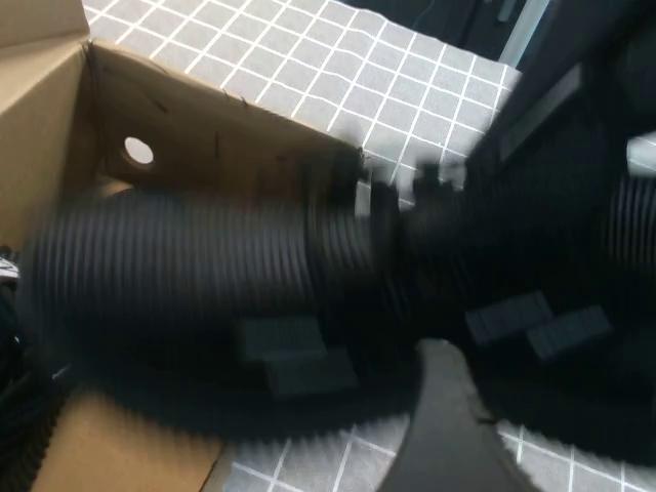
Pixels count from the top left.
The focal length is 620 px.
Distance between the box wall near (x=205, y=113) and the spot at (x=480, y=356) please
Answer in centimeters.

31 centimeters

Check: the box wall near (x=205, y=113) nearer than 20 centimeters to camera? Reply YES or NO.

NO

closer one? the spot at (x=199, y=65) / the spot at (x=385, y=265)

the spot at (x=385, y=265)

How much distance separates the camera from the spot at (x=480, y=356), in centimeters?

19 centimeters

